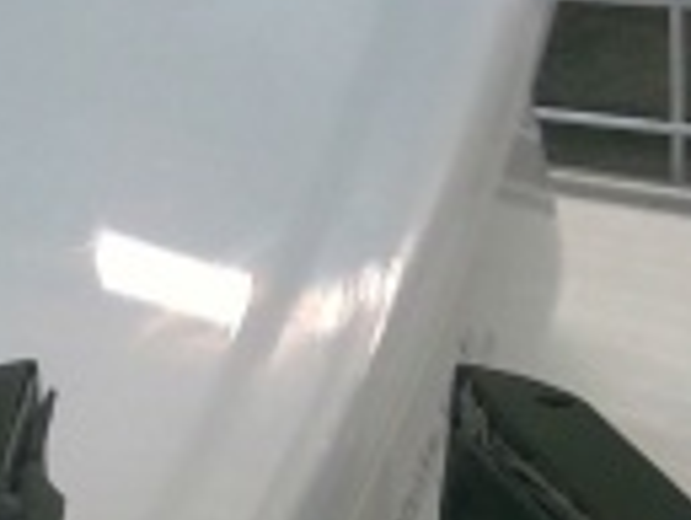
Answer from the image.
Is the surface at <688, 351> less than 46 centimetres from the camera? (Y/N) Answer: Y
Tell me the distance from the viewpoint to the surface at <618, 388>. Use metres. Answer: Maybe 0.19 metres.
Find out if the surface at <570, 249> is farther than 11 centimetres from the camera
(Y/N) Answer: Y
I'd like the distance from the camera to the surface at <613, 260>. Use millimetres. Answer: About 205 millimetres.
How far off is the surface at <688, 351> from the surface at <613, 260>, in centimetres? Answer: It comes to 2 centimetres.
